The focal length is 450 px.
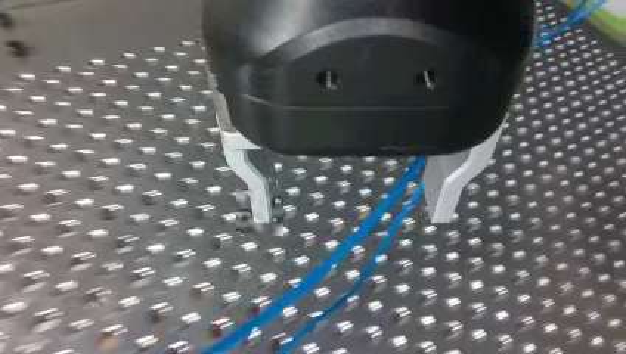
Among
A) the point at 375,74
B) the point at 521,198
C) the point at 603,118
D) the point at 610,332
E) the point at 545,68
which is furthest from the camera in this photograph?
the point at 545,68

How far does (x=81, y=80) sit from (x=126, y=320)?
157mm

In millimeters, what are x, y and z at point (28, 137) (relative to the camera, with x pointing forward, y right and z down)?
(239, -154, -28)

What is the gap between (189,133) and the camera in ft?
0.88

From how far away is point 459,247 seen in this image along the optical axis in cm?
26.4

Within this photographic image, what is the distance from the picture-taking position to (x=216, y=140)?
0.27 metres

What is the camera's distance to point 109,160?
24.3 centimetres

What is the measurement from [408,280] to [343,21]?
194 mm

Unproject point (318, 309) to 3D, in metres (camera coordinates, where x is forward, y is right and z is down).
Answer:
(0.221, 0.000, 0.058)

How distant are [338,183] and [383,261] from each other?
0.181 feet

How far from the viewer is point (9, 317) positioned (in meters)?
0.19

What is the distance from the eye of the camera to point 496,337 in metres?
0.23

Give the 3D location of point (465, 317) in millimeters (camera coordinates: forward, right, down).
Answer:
(238, 78, 67)

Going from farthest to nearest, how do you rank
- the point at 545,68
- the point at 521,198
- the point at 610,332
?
the point at 545,68 > the point at 521,198 > the point at 610,332

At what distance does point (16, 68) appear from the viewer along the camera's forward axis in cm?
26.7

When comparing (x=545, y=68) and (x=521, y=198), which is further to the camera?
(x=545, y=68)

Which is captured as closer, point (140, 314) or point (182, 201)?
point (140, 314)

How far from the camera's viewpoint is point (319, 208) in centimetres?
25.7

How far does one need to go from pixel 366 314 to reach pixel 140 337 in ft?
0.35

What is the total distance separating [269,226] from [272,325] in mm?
54

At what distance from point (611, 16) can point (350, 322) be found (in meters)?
0.50

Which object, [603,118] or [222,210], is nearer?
[222,210]

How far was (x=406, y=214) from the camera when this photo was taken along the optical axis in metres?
0.27
